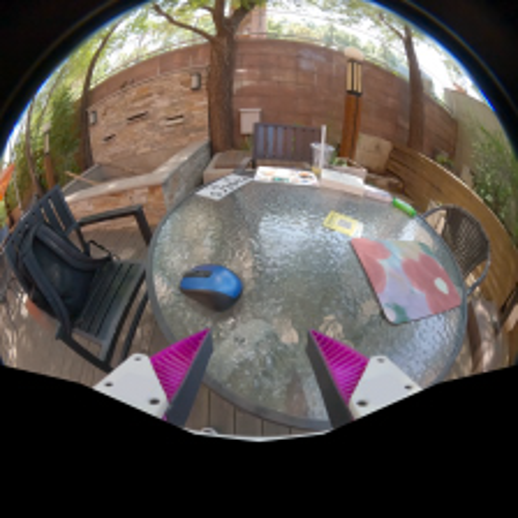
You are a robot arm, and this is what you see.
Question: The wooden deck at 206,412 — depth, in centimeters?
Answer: 72.1 cm, roughly.

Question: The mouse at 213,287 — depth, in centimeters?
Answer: 25.5 cm, roughly.

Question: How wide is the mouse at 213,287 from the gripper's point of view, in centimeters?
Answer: My estimate is 5.7 cm.

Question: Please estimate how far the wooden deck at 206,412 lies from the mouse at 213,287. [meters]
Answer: Close to 0.857 m.

